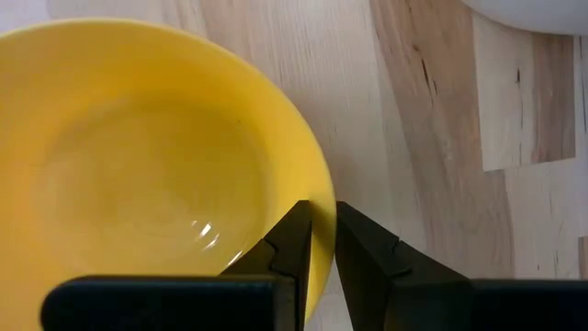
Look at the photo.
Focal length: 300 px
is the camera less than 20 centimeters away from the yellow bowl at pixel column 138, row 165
Yep.
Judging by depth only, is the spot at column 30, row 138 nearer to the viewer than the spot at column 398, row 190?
Yep.
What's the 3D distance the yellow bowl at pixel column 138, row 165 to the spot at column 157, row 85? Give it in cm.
3.7 centimeters.
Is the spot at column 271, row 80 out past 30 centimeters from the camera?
Nope.
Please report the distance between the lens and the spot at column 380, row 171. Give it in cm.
14.5 centimeters.
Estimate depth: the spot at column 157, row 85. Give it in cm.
11.5 centimeters.
